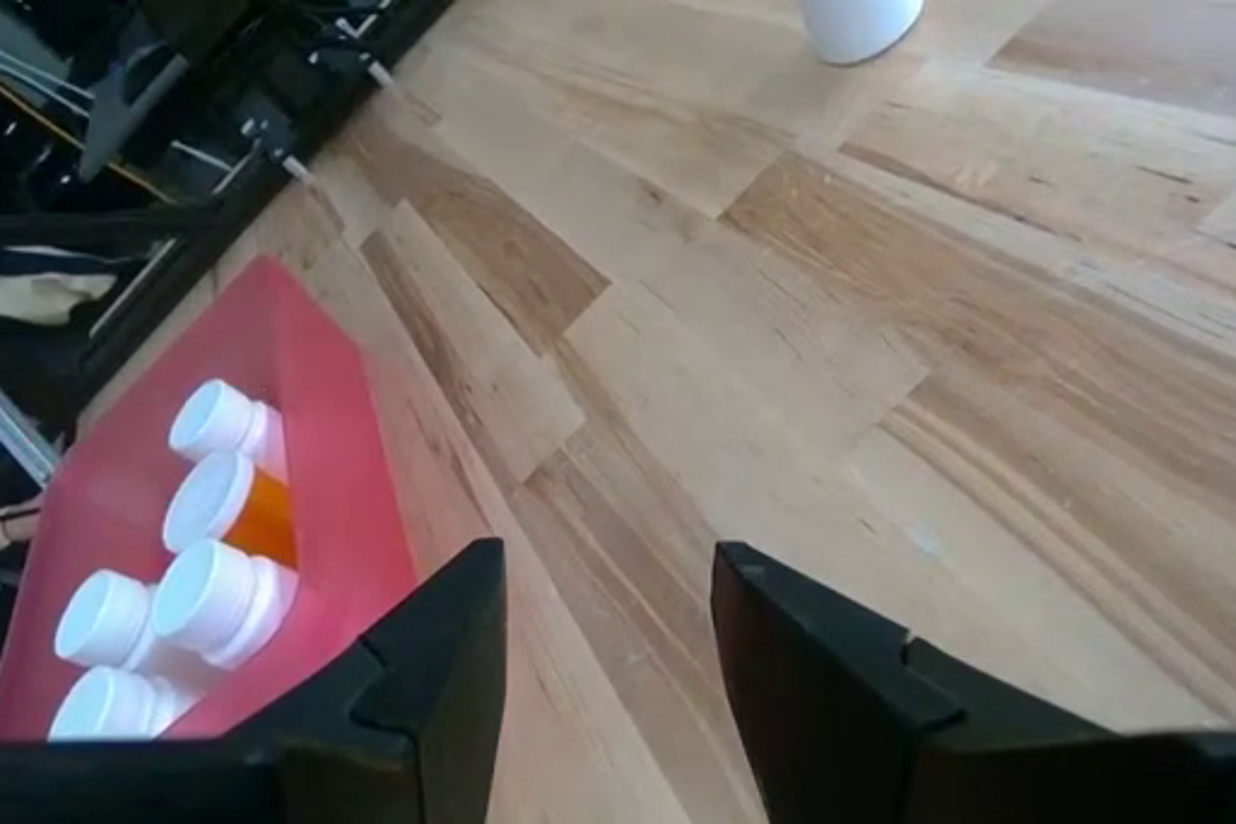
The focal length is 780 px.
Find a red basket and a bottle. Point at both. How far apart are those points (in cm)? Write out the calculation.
Red basket: pixel (343, 483), depth ≈ 30.3 cm
Bottle: pixel (225, 598), depth ≈ 26.0 cm
Offset across the image ≈ 4.6 cm
Depth offset = 30.3 − 26.0 = 4.3 cm
Straight-line distance = √(offset across the image² + depth offset²) = √(4.6² + 4.3²) = 6.3 cm
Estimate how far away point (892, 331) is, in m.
0.23
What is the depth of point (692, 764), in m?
0.20
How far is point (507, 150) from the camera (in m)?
0.45
